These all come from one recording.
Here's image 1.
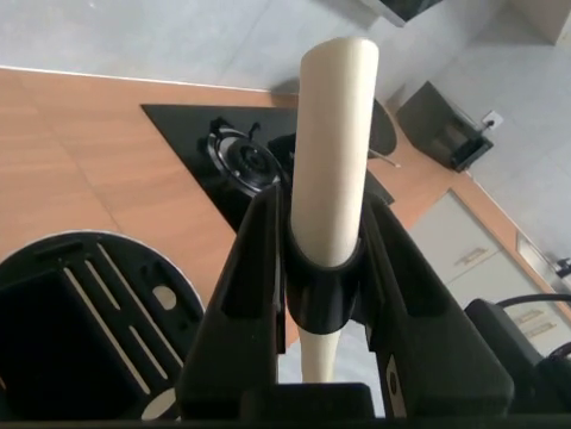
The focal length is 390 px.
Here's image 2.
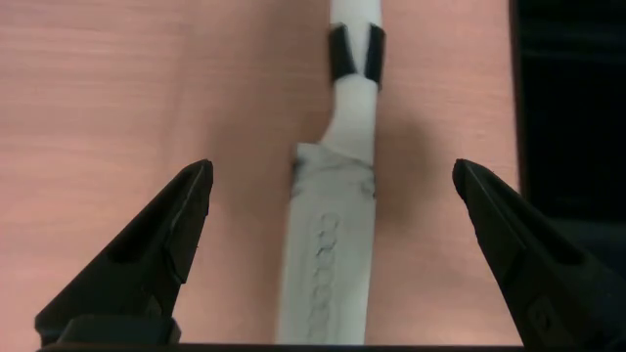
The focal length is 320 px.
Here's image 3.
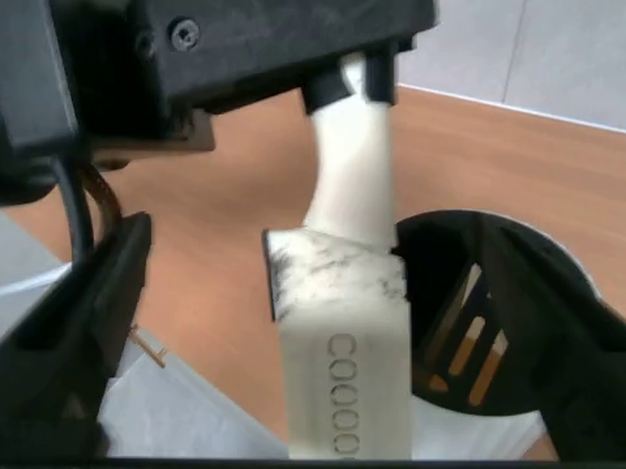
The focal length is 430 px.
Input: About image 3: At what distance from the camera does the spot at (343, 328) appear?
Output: Maybe 136 mm.
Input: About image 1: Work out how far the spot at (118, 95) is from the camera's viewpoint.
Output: Maybe 671 mm.
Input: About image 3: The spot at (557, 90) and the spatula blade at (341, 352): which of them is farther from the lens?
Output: I think the spot at (557, 90).
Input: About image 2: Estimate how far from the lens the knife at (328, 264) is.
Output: It's roughly 160 mm from the lens.
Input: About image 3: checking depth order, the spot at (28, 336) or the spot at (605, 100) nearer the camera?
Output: The spot at (28, 336) is closer to the camera.
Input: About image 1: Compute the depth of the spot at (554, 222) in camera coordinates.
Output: I'd estimate 1656 mm.
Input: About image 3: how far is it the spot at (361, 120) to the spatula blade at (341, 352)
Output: I'd say 74 mm.
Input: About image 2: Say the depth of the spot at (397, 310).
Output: Roughly 167 mm.
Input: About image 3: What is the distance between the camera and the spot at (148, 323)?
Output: 532 mm.
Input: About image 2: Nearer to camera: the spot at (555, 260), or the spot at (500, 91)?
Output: The nearer one is the spot at (555, 260).
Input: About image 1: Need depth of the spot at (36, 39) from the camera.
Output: Close to 562 mm.
